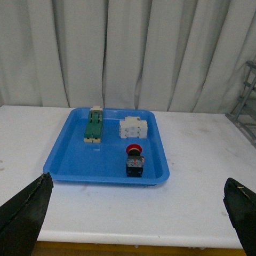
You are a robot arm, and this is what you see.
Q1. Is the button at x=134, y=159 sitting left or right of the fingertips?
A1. right

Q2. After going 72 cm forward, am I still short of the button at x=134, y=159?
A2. no

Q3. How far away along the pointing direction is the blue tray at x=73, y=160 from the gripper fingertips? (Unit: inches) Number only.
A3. 13.1

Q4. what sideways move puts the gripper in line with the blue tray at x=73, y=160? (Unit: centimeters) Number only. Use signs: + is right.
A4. -10.9

